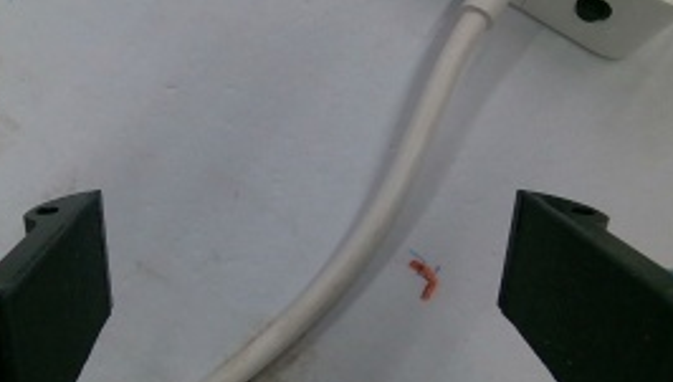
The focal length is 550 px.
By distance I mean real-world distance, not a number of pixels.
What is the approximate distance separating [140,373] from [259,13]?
4.41 inches

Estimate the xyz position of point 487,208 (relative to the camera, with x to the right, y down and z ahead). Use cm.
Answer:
(4.2, 0.5, 16.3)

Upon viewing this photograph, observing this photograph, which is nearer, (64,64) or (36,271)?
(36,271)

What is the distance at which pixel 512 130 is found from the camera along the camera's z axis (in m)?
0.168

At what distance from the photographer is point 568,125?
6.68 inches

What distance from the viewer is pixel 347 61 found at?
0.551ft

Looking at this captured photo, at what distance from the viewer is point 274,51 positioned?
16.7 centimetres

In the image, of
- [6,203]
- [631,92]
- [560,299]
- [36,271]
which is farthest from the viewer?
[631,92]

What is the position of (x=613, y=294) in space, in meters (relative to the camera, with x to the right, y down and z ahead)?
(0.039, 0.015, 0.085)

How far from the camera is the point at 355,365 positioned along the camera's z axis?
0.497ft

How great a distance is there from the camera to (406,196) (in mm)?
157

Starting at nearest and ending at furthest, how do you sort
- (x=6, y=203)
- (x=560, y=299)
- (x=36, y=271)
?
(x=36, y=271) < (x=560, y=299) < (x=6, y=203)

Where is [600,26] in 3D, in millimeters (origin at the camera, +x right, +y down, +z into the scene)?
(71, -44, 163)

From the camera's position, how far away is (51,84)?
159 millimetres

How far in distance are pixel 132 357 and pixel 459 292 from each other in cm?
9.3

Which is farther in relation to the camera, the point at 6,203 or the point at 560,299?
the point at 6,203

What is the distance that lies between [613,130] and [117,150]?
144mm

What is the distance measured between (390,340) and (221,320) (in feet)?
0.156

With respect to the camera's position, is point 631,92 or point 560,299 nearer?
point 560,299

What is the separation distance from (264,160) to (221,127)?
16mm

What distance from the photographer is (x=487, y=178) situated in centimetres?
16.5

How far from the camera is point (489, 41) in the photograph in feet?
0.566

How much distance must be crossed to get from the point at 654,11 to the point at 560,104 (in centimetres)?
3.2
